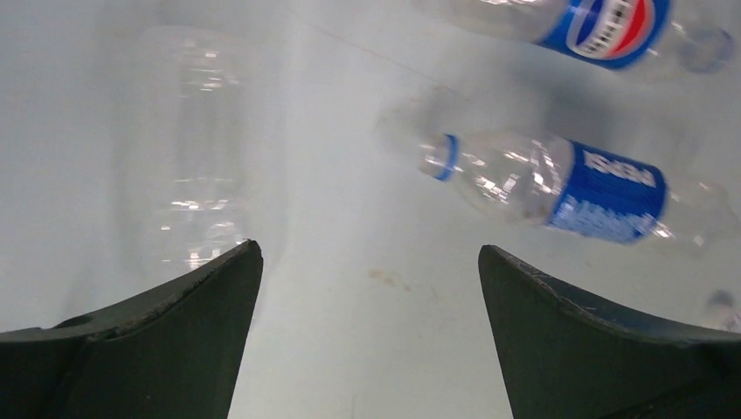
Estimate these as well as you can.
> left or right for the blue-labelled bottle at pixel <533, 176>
right
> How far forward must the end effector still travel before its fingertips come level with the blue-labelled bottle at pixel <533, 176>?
9.1 centimeters
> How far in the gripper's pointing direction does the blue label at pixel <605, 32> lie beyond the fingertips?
16.0 centimeters
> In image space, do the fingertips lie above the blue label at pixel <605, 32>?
no
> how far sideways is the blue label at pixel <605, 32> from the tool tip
15.4 centimeters to the right
